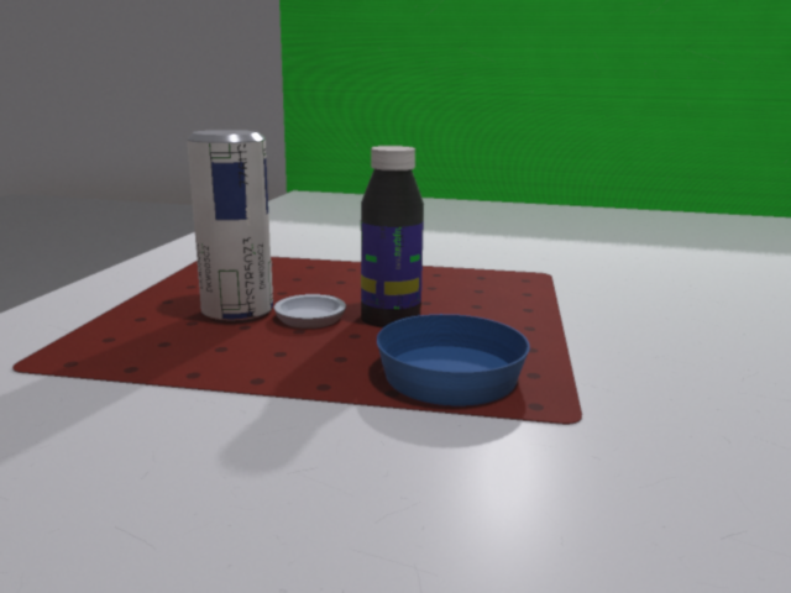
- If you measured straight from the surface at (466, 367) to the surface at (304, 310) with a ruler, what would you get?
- about 15.1 cm
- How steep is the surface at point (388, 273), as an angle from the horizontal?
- about 90 degrees
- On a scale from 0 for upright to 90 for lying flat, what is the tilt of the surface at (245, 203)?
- about 0 degrees
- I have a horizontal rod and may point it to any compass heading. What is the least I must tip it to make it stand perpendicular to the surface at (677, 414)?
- about 90 degrees
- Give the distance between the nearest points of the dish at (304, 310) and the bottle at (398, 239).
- about 1.1 cm
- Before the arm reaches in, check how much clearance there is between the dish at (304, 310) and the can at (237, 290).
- about 0.4 cm
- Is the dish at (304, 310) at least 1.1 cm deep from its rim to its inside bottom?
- nope
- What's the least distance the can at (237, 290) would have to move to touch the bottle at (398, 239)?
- about 6.7 cm
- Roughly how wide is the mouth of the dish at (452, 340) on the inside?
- about 8.9 cm
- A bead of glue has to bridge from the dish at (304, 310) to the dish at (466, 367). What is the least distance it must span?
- about 6.7 cm
